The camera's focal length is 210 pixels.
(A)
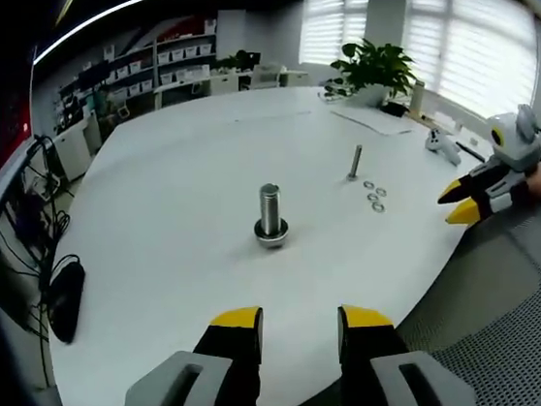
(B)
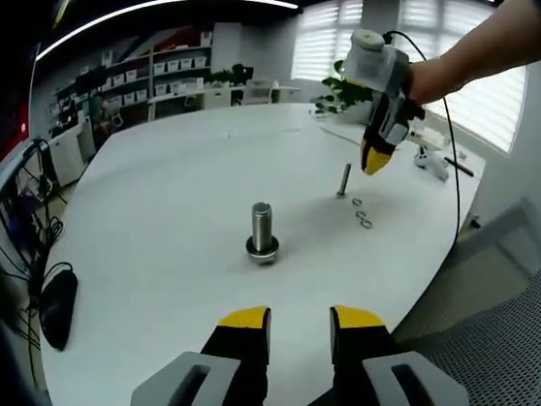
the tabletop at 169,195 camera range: 13 inches
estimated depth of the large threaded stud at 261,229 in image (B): 8 inches
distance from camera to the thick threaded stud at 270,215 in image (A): 8 inches
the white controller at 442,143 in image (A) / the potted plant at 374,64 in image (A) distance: 22 inches
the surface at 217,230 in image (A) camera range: 9 inches
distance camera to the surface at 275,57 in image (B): 159 inches
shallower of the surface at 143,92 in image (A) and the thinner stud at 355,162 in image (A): the thinner stud at 355,162 in image (A)
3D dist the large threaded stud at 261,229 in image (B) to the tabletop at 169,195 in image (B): 9 inches
